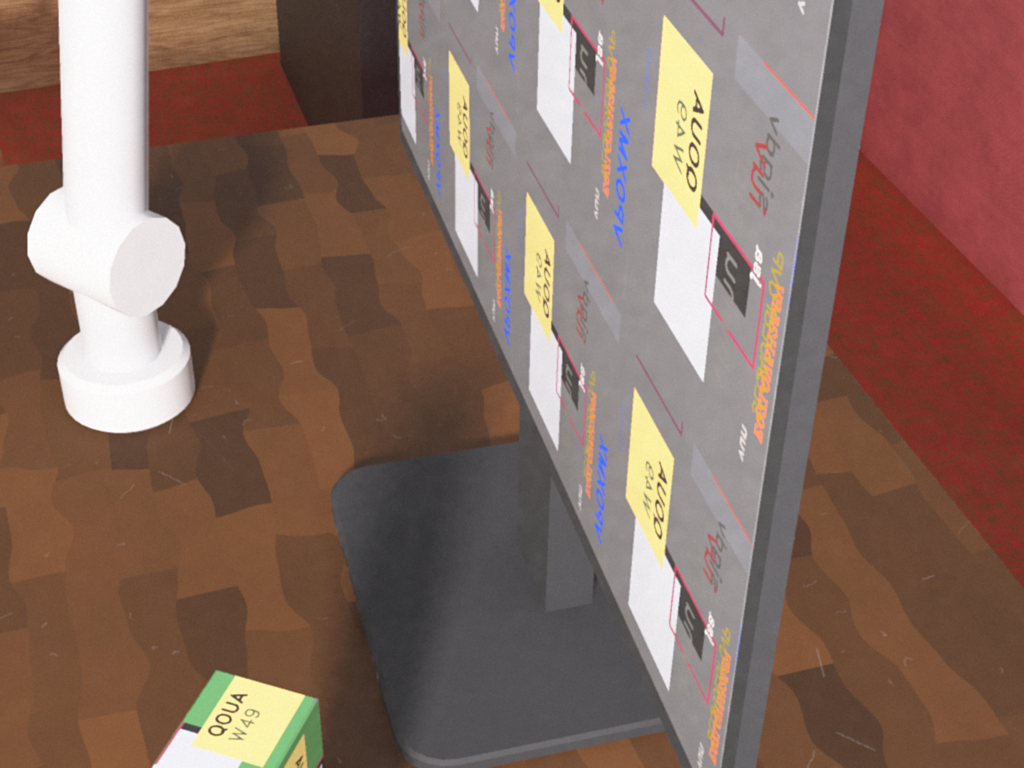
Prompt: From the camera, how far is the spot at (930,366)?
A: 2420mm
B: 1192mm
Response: A

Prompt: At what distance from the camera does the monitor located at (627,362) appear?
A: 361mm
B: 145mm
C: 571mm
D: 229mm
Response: C

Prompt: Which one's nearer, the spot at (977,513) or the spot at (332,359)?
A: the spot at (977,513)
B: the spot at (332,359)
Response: B

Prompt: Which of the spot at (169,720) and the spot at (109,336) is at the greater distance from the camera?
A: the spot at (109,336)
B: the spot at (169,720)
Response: A

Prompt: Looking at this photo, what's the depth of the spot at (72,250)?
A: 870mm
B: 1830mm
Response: A

